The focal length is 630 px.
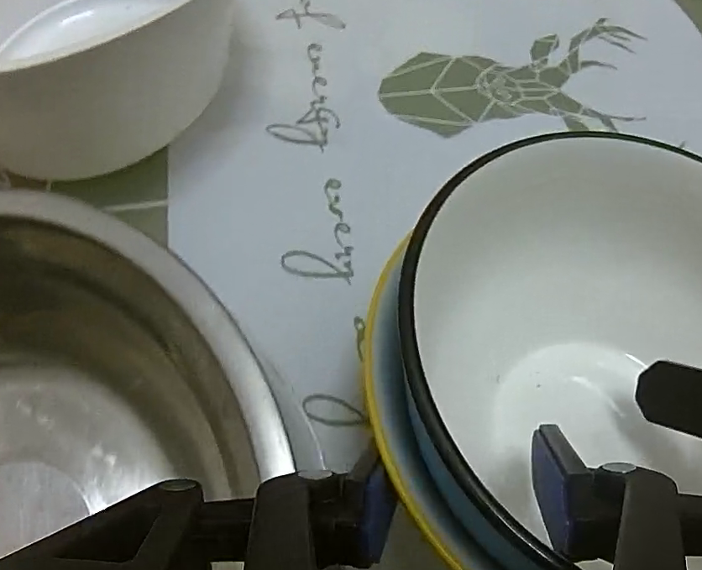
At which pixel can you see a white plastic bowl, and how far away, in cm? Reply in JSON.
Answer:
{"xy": [74, 15], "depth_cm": 26.3}

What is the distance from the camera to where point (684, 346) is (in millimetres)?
182

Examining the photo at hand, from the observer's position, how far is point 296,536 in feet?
0.272

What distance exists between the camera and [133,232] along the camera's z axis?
15.9cm

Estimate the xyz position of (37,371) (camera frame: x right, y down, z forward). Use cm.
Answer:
(-10.2, 2.7, 18.3)

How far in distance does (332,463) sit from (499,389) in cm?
5.7

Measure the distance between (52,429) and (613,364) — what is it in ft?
0.596

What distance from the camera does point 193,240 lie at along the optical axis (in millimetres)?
223

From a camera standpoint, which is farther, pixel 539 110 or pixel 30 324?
pixel 539 110

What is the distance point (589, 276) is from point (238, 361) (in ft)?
0.360

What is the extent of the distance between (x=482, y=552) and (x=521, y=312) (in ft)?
0.268

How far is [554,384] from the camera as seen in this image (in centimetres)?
18.5

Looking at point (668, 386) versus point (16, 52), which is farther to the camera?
point (16, 52)

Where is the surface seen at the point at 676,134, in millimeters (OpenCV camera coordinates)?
(161, -77, 280)

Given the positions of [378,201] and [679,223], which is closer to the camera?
[679,223]

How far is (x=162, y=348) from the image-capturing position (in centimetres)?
16.0

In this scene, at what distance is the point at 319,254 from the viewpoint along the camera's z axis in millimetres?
226

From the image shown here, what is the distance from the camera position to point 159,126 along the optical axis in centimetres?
21.6

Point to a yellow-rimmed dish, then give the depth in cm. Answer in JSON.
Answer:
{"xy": [381, 409], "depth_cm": 14.0}
